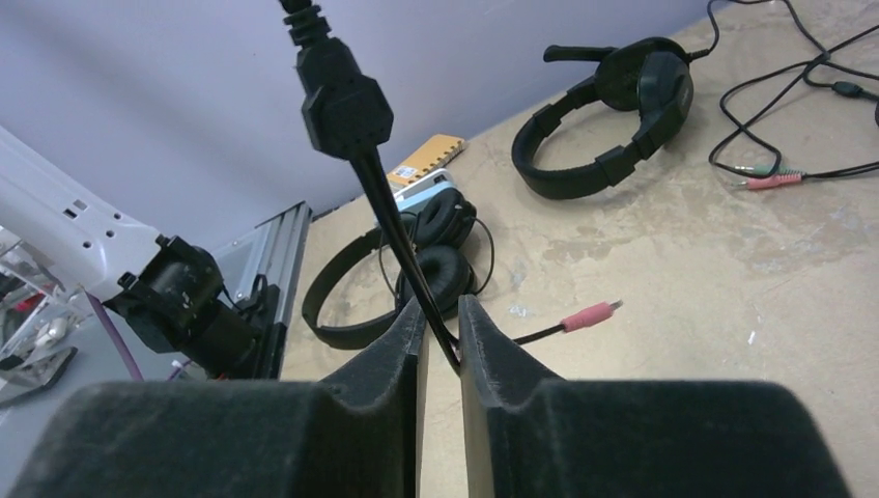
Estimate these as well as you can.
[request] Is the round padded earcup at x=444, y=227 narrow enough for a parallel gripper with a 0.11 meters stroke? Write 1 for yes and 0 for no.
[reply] 1
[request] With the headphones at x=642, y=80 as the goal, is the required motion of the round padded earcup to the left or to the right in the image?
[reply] Right.
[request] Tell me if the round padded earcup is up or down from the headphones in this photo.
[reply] Down.
